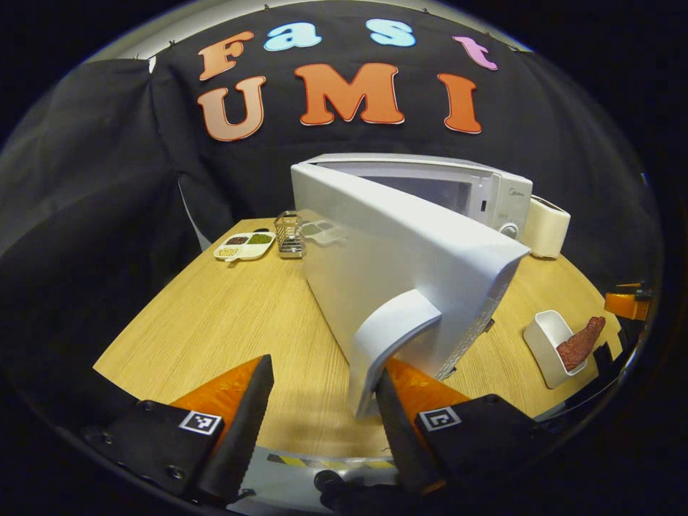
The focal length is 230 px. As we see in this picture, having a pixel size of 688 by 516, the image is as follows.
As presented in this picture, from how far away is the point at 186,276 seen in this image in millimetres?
500

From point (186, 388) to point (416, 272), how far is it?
0.36m

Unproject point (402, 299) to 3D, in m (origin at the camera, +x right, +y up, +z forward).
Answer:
(0.034, -0.027, 0.127)

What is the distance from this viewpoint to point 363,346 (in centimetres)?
11.9

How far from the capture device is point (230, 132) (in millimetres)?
708

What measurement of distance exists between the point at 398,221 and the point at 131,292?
0.98m

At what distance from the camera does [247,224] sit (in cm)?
82.7

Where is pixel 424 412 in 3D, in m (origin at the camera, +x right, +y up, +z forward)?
(0.038, -0.074, 0.073)

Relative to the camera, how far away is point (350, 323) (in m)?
0.26

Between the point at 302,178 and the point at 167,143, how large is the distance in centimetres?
92.8

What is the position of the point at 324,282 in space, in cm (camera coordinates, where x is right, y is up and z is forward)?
(-2.8, -3.9, 32.8)

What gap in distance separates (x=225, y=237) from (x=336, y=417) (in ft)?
2.36

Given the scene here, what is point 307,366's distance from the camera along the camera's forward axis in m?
0.30

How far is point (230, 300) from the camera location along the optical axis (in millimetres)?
432

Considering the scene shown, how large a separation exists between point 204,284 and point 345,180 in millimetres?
458

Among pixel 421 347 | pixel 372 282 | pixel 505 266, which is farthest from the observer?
pixel 372 282

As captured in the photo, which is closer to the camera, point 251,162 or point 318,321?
point 318,321

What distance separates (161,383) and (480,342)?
53.9cm

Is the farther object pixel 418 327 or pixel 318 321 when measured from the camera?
pixel 318 321

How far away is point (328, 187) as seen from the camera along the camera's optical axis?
0.22m

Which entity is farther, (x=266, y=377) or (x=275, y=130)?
(x=275, y=130)

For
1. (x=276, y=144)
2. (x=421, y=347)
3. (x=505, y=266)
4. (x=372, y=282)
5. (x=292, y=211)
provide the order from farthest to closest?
(x=276, y=144) > (x=292, y=211) > (x=372, y=282) > (x=421, y=347) > (x=505, y=266)

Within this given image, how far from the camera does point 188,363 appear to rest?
275 mm
